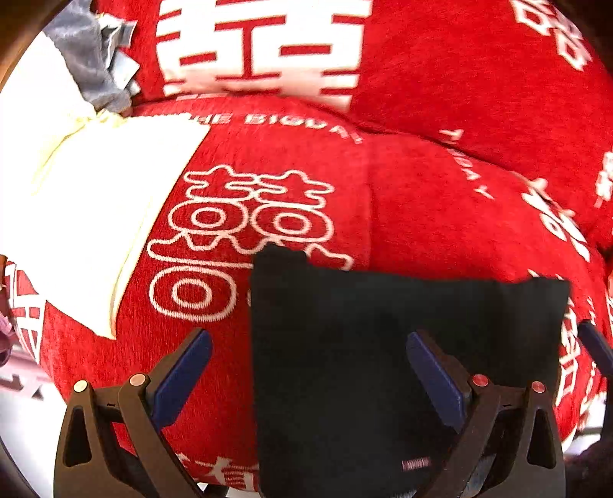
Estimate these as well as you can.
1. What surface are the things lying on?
Red fabric with white patterns
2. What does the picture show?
A gripper's jaws are over a black cloth on red fabric with white patterns, with a pale cream cloth to the left.
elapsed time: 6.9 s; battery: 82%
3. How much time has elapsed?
6.9 s
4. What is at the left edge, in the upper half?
A pale cream cloth
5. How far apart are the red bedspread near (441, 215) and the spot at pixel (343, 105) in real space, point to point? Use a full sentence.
The spot at pixel (343, 105) lies at a distance from the red bedspread near (441, 215) of about 24.2 centimetres.
